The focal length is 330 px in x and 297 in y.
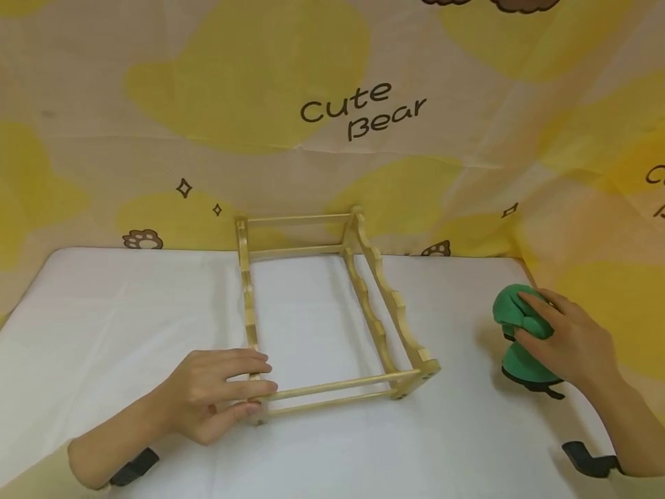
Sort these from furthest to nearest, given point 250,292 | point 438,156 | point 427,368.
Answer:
point 438,156, point 250,292, point 427,368

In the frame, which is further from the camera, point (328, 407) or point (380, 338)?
point (380, 338)

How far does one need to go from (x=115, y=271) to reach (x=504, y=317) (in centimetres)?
68.6

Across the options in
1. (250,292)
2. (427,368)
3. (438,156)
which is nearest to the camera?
(427,368)

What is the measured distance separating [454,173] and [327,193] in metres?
0.220

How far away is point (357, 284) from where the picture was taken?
25.44 inches

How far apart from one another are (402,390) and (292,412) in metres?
0.165

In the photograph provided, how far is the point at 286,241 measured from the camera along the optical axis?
69.8cm

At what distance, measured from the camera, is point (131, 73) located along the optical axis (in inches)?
15.19

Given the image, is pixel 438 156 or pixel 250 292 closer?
pixel 250 292

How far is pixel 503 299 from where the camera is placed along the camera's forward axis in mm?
516

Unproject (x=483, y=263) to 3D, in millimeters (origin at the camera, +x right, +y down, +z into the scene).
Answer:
(331, 34, 743)

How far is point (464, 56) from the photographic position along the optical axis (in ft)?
1.450

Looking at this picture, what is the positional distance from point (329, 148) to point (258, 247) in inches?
11.76

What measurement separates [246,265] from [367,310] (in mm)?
244

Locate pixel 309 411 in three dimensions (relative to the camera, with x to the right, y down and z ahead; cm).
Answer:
(-3.4, 26.1, 47.2)

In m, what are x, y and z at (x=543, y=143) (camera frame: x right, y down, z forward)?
(0.357, -0.200, 0.577)

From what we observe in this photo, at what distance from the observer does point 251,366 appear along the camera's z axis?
37.3cm

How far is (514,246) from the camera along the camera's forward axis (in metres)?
0.776

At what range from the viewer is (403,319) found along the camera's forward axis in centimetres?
47.9

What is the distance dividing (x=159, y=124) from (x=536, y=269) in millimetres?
755

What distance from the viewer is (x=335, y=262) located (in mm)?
699
